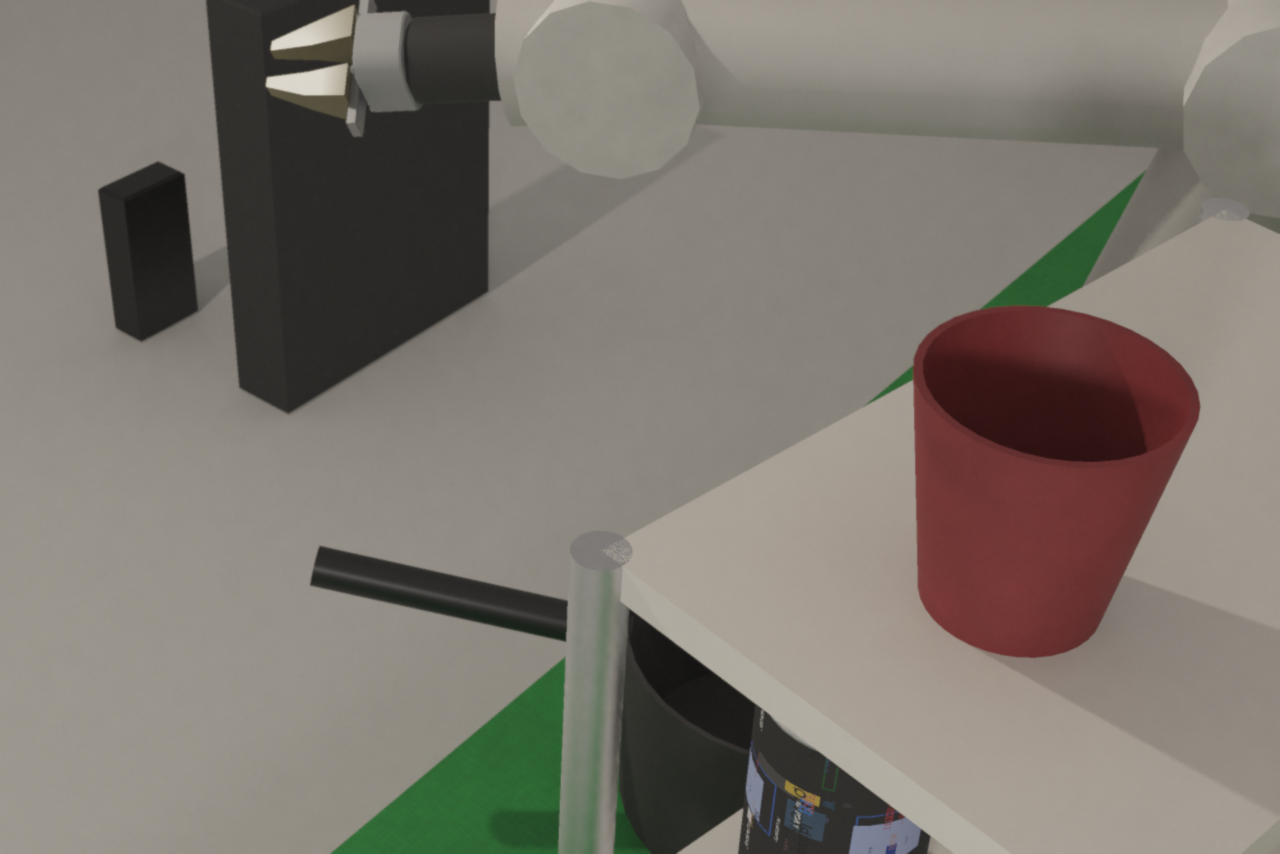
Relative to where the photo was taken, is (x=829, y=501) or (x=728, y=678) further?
(x=829, y=501)

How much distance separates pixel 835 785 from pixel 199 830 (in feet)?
4.223

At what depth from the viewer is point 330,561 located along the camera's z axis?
1.019m

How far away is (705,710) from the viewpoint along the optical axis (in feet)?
3.743

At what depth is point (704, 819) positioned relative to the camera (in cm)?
100.2

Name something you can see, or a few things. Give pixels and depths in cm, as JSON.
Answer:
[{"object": "cup", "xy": [1027, 516], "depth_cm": 57.3}]

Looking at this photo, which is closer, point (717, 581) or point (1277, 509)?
point (717, 581)

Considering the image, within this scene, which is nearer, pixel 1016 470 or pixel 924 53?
pixel 1016 470

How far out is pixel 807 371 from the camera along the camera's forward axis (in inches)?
100.51

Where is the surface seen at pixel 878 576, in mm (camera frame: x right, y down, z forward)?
(80, 50, 647)

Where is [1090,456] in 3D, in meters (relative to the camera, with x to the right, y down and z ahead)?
(0.149, 0.010, 0.638)

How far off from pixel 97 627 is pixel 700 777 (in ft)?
4.129

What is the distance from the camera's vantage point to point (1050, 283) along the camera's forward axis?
5.132ft

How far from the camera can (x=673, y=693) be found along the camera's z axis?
1.151 meters

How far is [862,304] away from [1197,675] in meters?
2.099

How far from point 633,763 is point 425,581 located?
0.490 ft

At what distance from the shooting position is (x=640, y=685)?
1000 millimetres

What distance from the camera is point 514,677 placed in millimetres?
2054
